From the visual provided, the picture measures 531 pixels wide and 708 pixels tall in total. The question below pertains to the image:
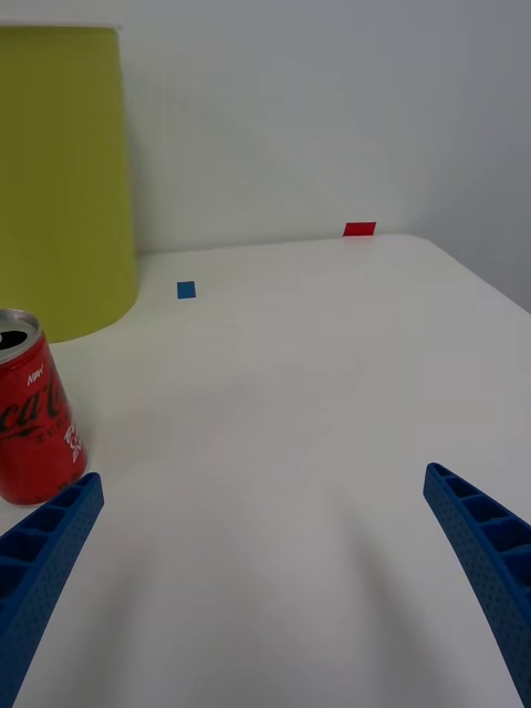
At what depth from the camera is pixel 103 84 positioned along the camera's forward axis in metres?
0.310

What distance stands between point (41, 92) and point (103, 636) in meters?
0.314

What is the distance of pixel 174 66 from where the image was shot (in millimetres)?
429

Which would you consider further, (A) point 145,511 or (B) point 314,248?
(B) point 314,248

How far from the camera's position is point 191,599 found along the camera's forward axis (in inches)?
8.30

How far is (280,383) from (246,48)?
34.6cm

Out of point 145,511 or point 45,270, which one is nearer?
point 145,511

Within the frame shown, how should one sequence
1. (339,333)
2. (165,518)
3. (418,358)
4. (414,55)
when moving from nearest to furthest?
(165,518) < (418,358) < (339,333) < (414,55)

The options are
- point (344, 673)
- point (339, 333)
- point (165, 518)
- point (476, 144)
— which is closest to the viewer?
point (344, 673)

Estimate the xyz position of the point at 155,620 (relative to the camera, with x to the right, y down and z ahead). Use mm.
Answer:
(-51, 125, 203)

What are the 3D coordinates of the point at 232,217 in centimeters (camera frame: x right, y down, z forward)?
(-3.8, -16.9, 53.3)

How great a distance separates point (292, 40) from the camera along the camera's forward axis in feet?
1.440

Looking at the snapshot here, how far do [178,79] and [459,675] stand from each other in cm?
51.7

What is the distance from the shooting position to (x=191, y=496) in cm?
25.9

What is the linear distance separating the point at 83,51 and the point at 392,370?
31.9 cm

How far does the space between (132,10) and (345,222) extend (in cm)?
32.4

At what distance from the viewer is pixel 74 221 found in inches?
13.28

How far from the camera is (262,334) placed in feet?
1.304

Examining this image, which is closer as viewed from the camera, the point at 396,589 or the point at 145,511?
the point at 396,589

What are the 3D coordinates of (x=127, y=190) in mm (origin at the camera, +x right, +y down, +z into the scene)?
(-121, -146, 384)

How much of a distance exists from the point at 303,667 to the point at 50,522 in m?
0.136

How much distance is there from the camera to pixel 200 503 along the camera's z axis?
0.835 feet

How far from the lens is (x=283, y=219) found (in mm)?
551
